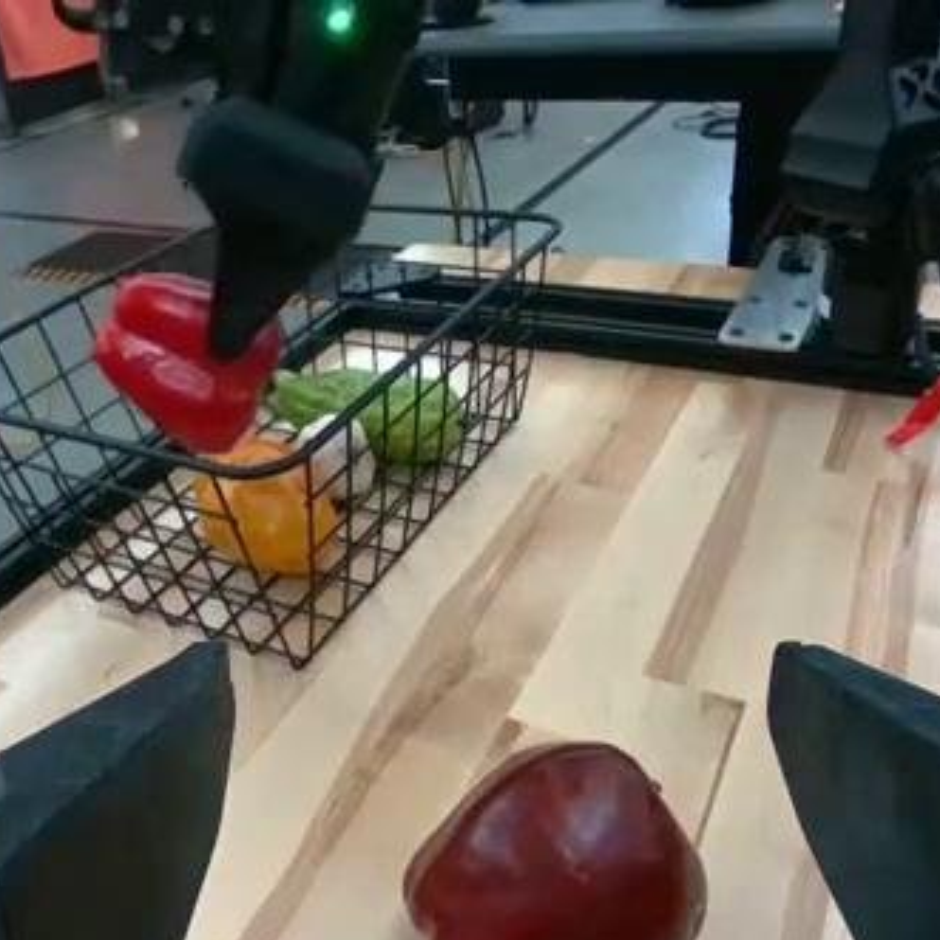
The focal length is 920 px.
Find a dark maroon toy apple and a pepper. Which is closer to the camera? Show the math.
Dark maroon toy apple: pixel (558, 876), depth ≈ 24.8 cm
Pepper: pixel (197, 393), depth ≈ 38.1 cm
Compare the depths: 24.8 < 38.1
Closer to the camera: dark maroon toy apple
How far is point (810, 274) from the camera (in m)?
0.650
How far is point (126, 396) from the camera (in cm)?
39.2
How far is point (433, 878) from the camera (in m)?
0.266
